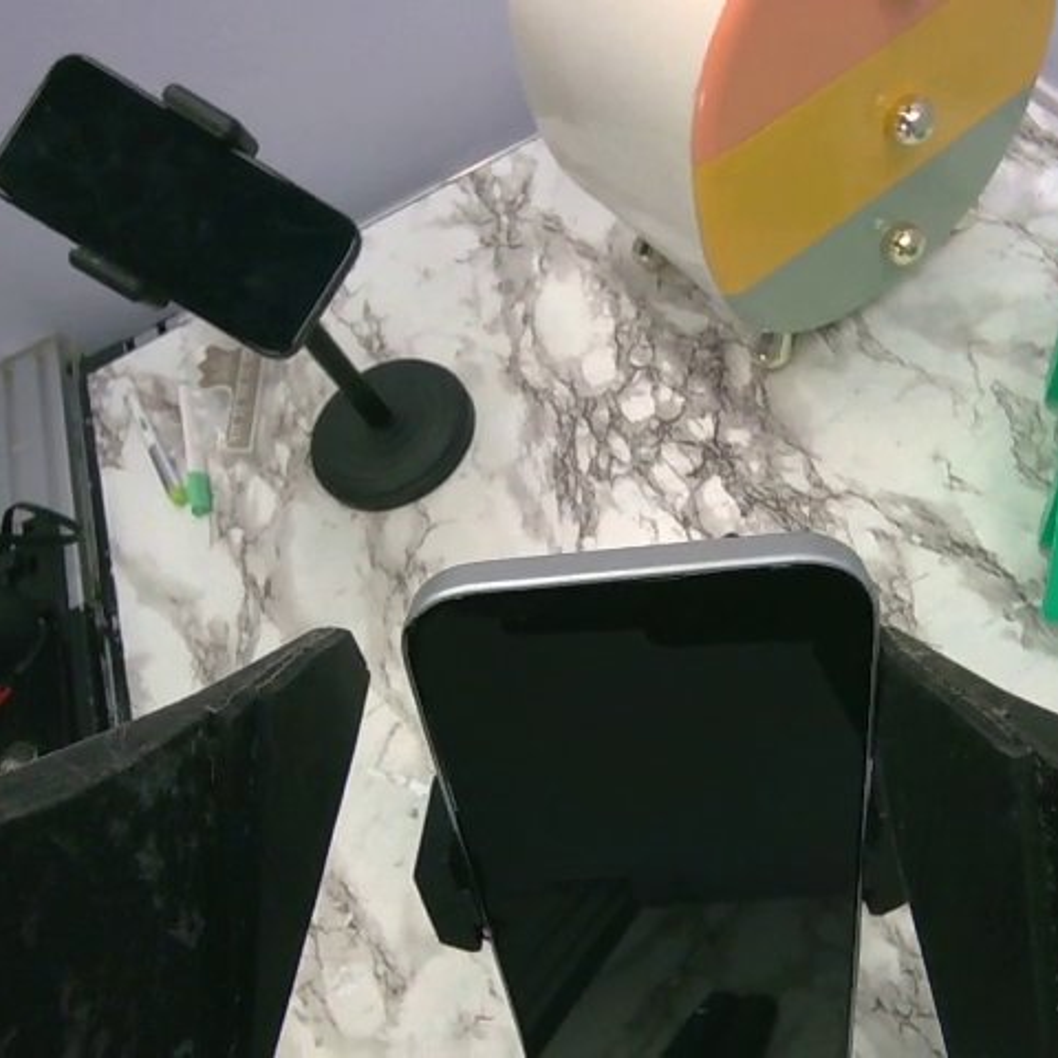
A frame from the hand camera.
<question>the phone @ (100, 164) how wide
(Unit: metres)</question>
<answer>0.067 m</answer>
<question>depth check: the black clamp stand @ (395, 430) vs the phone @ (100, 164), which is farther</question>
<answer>The black clamp stand</answer>
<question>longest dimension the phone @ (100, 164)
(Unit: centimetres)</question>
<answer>14.7 cm</answer>
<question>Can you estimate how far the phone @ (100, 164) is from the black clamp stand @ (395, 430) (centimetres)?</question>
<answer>22.1 cm</answer>
